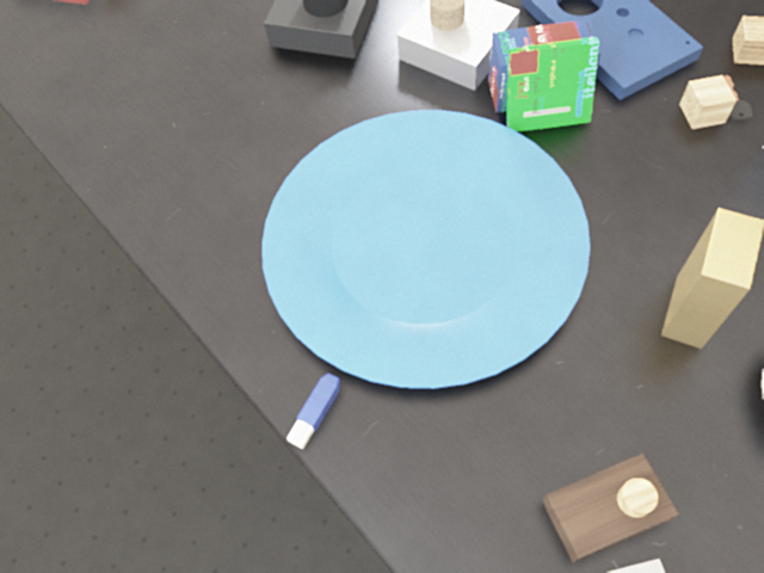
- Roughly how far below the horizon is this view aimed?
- about 61°
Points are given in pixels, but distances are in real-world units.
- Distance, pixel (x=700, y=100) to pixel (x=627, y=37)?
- about 101 millimeters
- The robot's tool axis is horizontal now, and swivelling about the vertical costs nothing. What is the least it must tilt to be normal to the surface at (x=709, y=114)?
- about 0°
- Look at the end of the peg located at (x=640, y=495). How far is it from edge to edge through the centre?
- about 21 millimeters
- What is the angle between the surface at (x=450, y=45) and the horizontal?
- about 0°
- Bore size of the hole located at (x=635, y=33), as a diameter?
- about 14 millimeters
